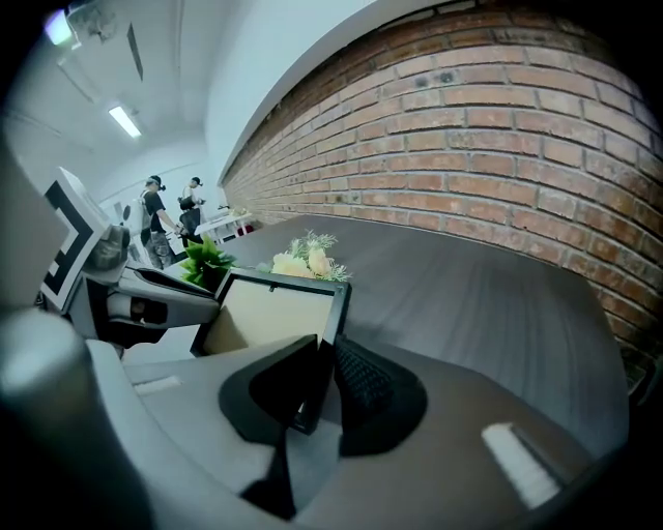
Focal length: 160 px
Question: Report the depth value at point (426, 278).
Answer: 25.2 centimeters

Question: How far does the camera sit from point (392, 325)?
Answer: 18.6 centimeters

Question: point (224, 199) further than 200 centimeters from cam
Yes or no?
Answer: yes

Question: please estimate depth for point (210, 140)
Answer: 208.4 centimeters

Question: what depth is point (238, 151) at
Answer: 133.2 centimeters

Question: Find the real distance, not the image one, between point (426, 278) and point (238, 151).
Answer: 192.9 centimeters

